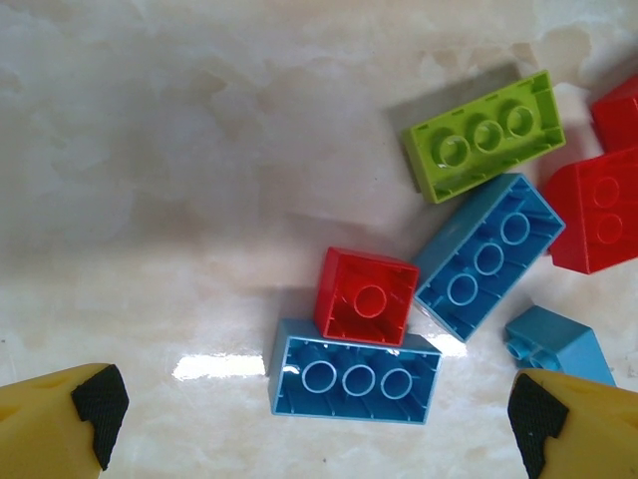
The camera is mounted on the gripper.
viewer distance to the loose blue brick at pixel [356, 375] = 6.1 inches
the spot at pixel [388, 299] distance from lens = 6.0 inches
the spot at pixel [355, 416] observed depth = 5.9 inches
